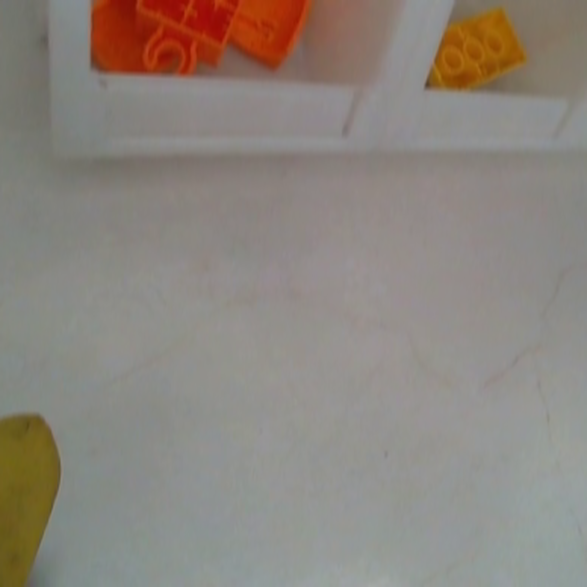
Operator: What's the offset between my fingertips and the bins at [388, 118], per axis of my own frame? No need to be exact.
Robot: 1 in to the right / 0 in up / 6 in forward
